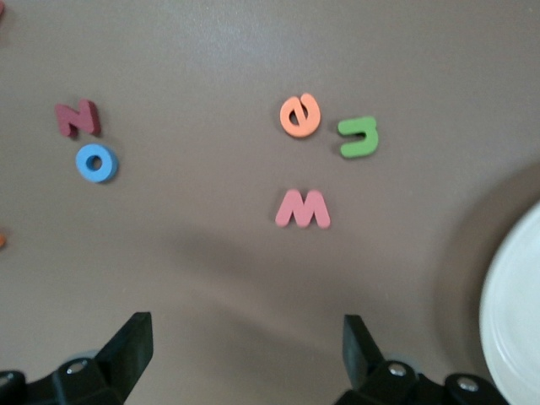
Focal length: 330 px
(1) Give me the depth of point x=243, y=209.
Solution: About 8.9 inches
(2) Tell me the distance between point x=243, y=209 and point x=180, y=386.
Solution: About 5.8 inches
(3) From this vantage point, how far off is point x=314, y=175?
Solution: About 8.7 inches
(4) Compute the norm of the vector from point x=169, y=266 to point x=418, y=301.
Solution: About 7.0 inches
(5) What's the camera depth reading for point x=413, y=18?
Solution: About 7.9 inches
